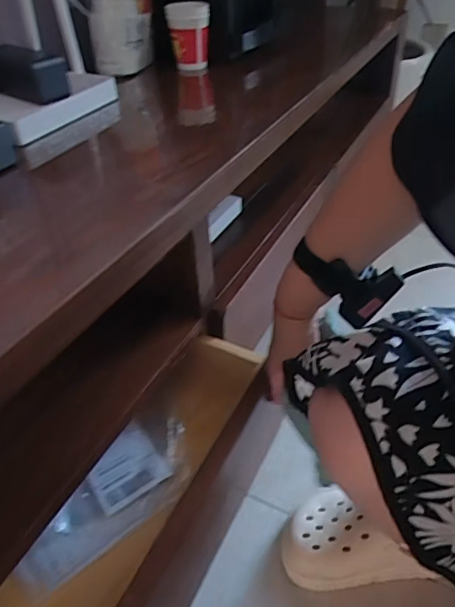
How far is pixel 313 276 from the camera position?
438 millimetres

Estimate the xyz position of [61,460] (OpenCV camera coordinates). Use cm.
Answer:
(-16.3, 15.5, 48.5)

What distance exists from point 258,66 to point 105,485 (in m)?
0.800

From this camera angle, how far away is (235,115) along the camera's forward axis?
964 mm

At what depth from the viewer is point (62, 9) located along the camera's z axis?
0.703 metres

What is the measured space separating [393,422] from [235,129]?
0.832 meters

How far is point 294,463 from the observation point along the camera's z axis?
71.8 centimetres

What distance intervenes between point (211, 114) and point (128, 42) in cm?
20.4

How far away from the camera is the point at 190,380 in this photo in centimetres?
65.3

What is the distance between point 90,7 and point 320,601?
0.951 metres

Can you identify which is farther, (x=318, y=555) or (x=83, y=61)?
(x=83, y=61)

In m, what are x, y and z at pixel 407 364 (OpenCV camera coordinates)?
(0.112, 0.038, 0.291)

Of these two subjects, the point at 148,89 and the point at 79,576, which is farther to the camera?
the point at 148,89

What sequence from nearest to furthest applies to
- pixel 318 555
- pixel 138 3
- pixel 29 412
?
pixel 29 412
pixel 318 555
pixel 138 3

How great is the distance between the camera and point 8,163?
535 mm

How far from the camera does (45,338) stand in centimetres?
34.3

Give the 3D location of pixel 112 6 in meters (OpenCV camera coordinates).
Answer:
(-0.191, -0.494, 0.753)

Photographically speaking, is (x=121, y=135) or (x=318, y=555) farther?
(x=121, y=135)

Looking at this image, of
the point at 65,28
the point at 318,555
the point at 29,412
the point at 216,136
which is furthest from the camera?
the point at 216,136

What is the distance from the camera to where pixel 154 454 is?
61.6 cm

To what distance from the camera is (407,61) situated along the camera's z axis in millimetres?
1451

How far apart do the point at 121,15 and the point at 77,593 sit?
82.6 cm

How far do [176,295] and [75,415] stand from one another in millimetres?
204
